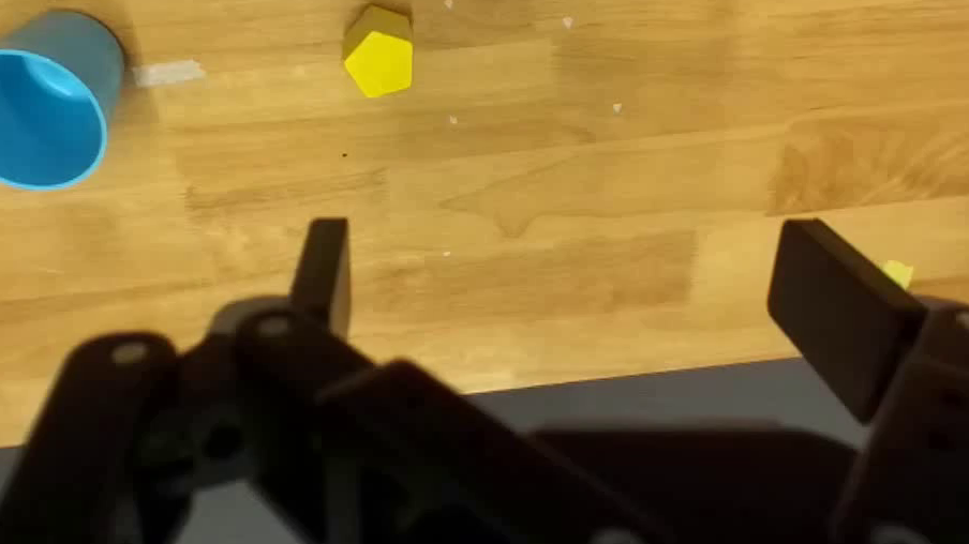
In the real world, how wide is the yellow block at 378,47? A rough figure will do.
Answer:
4 centimeters.
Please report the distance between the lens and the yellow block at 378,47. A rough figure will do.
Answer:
42 centimeters.
